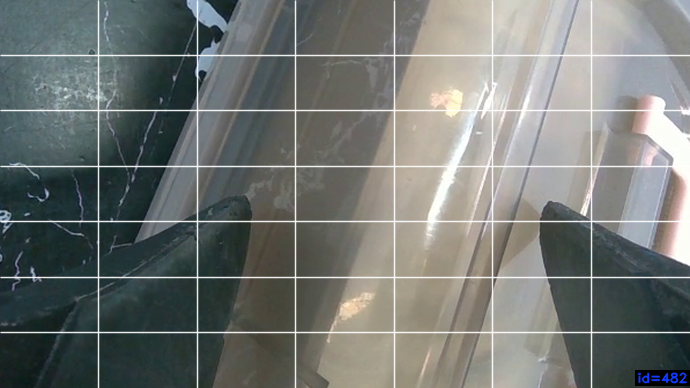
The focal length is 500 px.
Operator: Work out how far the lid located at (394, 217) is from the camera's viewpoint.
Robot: roughly 12.8cm
